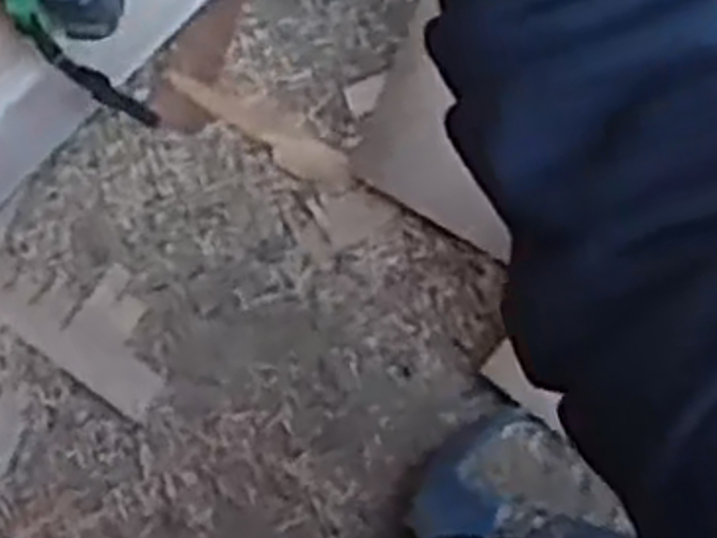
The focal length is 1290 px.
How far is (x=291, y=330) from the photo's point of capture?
754 millimetres

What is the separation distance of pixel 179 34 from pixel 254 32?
0.045 meters

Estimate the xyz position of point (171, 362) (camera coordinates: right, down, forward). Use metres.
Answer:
(-0.109, 0.055, 0.749)

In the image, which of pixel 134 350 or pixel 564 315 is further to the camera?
pixel 134 350

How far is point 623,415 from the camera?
326 millimetres

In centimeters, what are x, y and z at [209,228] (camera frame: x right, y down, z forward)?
(-8.9, -2.4, 76.5)

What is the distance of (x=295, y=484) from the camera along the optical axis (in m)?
0.735

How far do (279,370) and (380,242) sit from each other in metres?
0.095

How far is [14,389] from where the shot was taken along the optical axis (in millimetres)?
745

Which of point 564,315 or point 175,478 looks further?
point 175,478

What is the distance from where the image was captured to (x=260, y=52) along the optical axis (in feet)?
2.602

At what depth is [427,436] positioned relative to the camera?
28.86 inches

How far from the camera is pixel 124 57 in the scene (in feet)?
2.529

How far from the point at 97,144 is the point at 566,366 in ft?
1.603

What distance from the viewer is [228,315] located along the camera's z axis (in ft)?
2.472

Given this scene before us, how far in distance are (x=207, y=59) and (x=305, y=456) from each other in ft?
0.814

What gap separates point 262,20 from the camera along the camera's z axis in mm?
798

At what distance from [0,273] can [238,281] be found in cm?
14.2

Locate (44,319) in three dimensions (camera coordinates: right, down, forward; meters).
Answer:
(-0.186, 0.029, 0.753)
